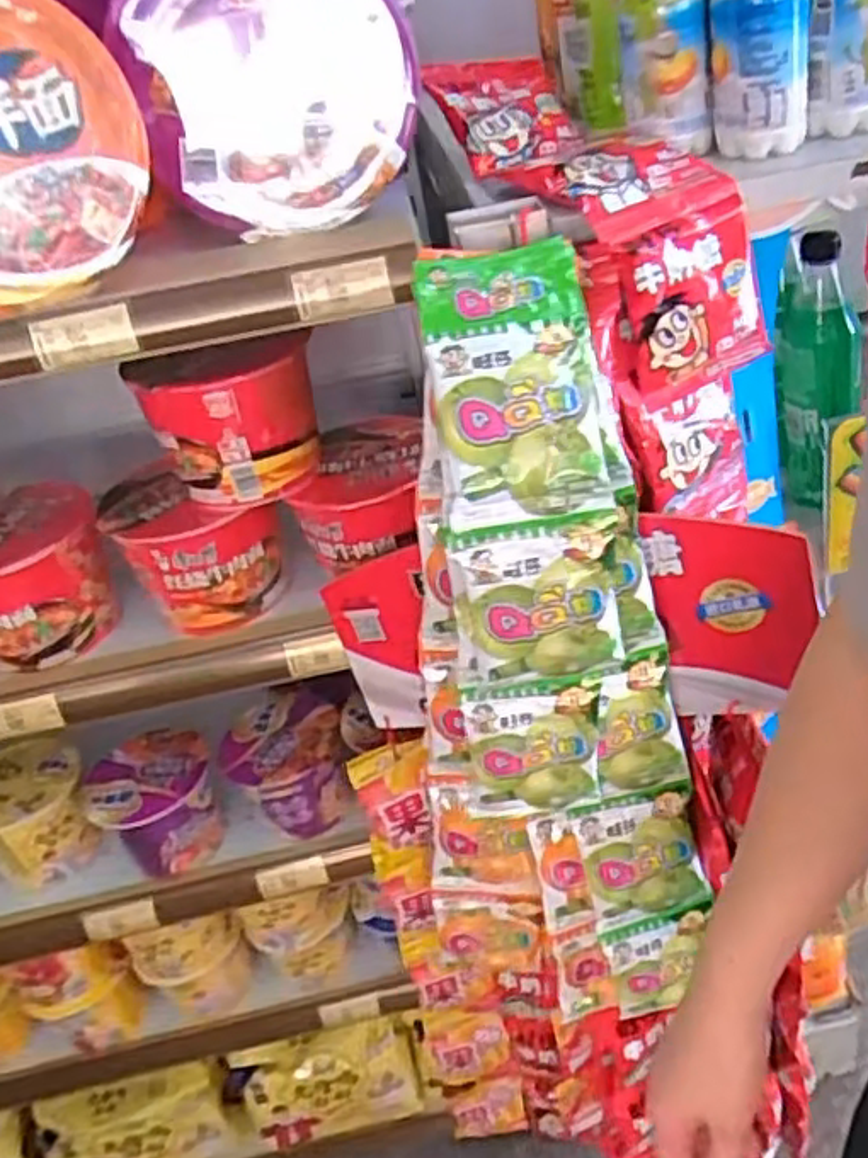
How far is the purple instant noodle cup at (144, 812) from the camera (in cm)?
86.0
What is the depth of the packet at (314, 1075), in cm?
111.6
